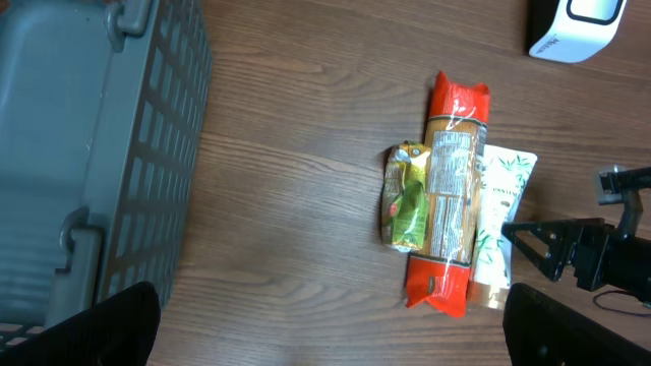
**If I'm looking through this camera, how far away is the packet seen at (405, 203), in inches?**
15.3 in.

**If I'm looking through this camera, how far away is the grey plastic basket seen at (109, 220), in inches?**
6.9 in.

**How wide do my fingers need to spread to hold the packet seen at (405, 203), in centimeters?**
5.2 cm.

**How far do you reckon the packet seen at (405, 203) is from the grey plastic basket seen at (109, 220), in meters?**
0.298 m.

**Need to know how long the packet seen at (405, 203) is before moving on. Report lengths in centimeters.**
12.7 cm.

